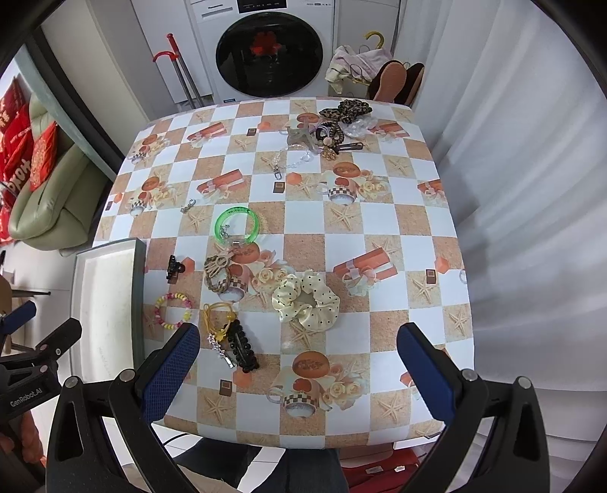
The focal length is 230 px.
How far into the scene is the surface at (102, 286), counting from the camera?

It's roughly 0.357 metres from the lens.

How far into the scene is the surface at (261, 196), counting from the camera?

It's roughly 0.410 metres from the lens.

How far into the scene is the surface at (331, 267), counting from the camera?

It's roughly 0.362 metres from the lens.

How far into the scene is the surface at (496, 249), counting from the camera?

It's roughly 0.415 metres from the lens.

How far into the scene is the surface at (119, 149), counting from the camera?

It's roughly 0.860 metres from the lens.

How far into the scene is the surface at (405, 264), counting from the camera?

It's roughly 0.359 metres from the lens.

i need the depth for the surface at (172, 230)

Approximately 0.396 metres.

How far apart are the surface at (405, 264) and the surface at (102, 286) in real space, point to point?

Roughly 0.587 metres.

